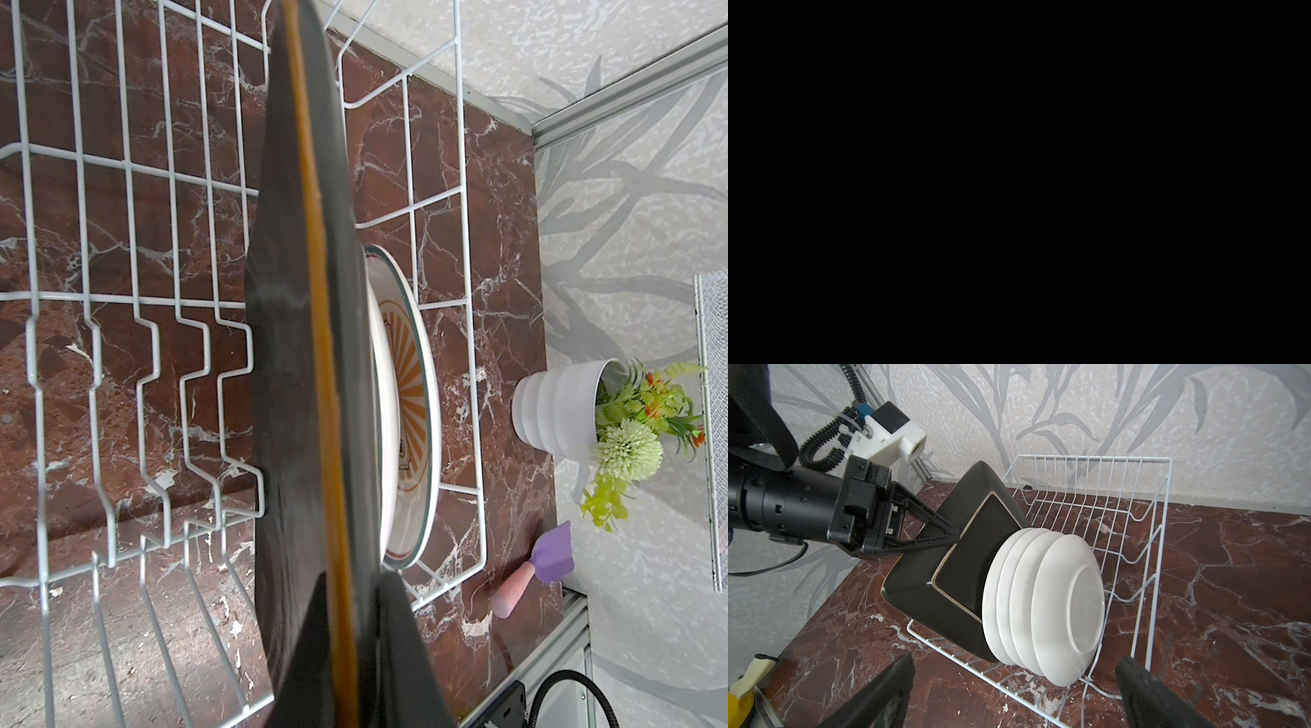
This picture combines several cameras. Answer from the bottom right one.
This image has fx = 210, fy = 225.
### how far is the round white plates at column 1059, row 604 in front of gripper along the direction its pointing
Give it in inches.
5.1 inches.

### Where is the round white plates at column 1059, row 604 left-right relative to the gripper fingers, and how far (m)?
Right by 0.059 metres.

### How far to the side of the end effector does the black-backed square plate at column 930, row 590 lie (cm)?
Left by 8.4 centimetres.

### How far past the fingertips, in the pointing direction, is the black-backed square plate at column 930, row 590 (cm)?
11.3 centimetres.

